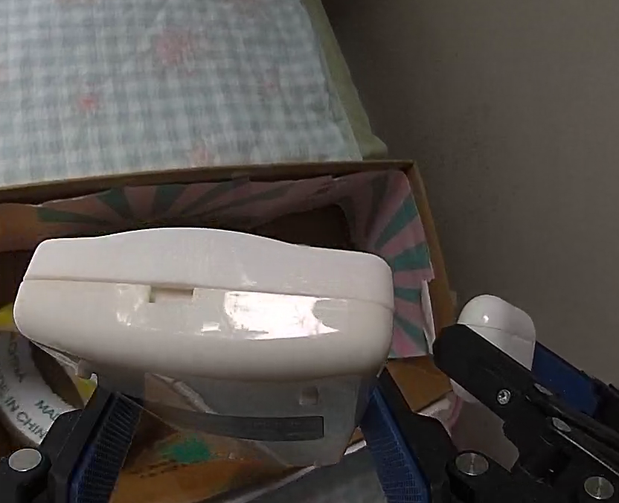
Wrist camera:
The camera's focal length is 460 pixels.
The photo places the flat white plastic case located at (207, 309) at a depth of 73mm.
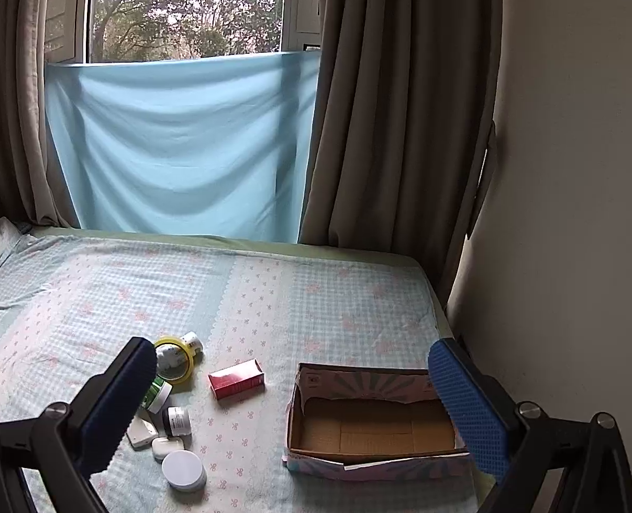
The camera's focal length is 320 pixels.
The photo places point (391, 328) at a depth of 771mm.
